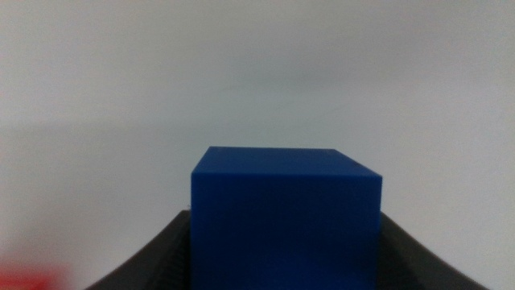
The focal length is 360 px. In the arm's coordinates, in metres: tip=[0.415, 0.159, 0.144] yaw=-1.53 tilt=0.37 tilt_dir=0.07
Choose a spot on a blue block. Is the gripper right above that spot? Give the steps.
Blue block: at (286, 218)
Spot straight below the gripper: (277, 241)
Gap right in the picture ≈ 0.002 m
Gap up in the picture ≈ 0.007 m
Picture right, in the arm's axes = (cos(yaw), sin(yaw)) = (cos(-1.53), sin(-1.53)) = (0.041, -0.999)
Picture up, in the arm's axes = (-sin(yaw), cos(yaw)) = (0.999, 0.041)
Move = gap right × picture right + gap up × picture up = 0.002 × (0.041, -0.999) + 0.007 × (0.999, 0.041) = (0.007, -0.002) m
Goal = tip + move = (0.415, 0.159) + (0.007, -0.002) = (0.422, 0.157) m
Length of the move = √(0.007² + (-0.002)²) = 0.007 m
Lined up (within 0.02 m)? 0.007 < 0.02, so yes
